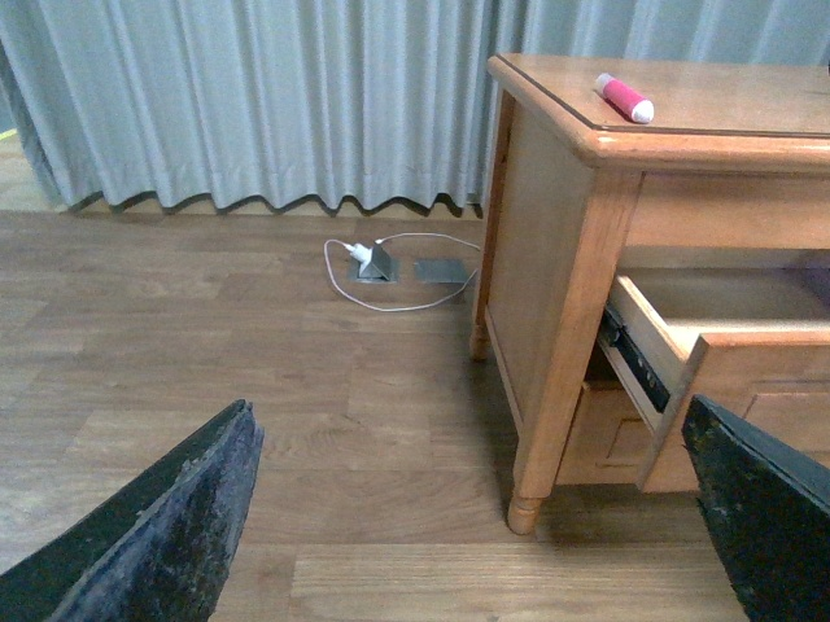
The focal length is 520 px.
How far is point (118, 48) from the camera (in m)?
1.22
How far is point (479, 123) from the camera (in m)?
1.40
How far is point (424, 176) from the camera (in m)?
1.48
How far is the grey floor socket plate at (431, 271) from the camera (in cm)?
124.4
